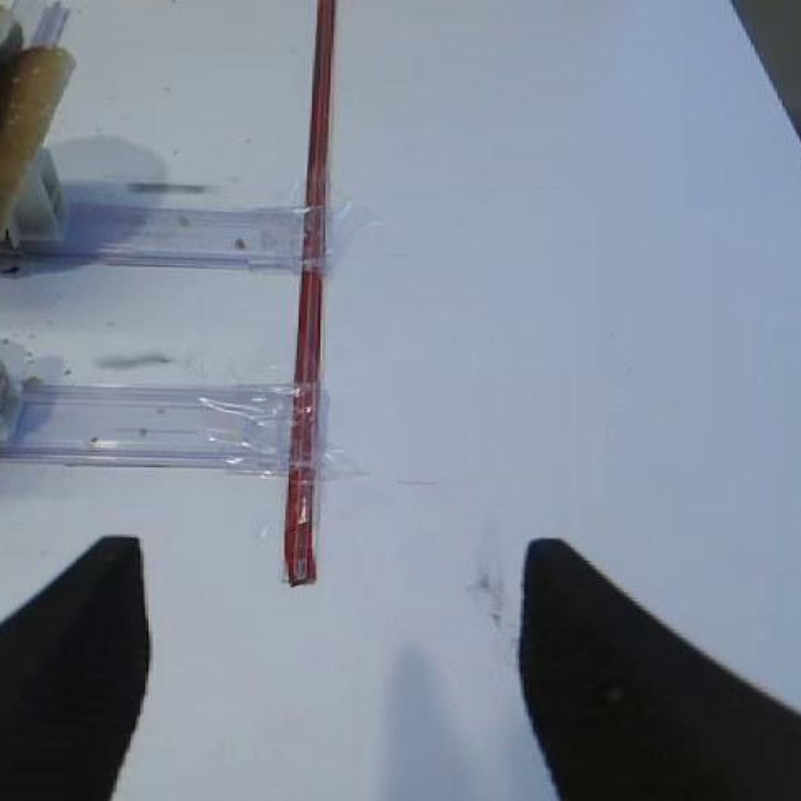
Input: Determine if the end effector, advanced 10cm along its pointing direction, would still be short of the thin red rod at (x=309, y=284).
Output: Yes.
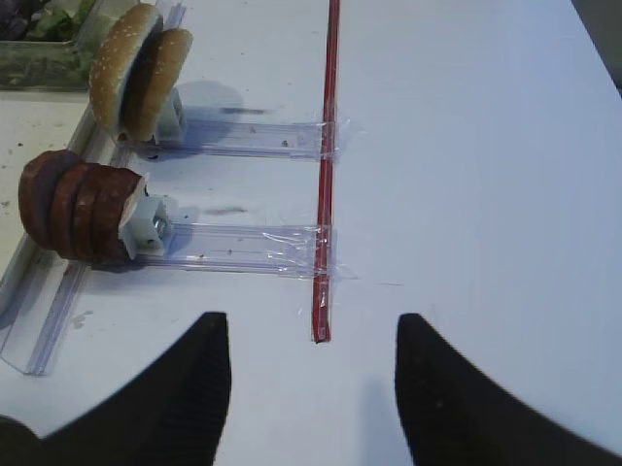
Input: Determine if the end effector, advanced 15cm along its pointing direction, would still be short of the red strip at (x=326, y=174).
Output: Yes.
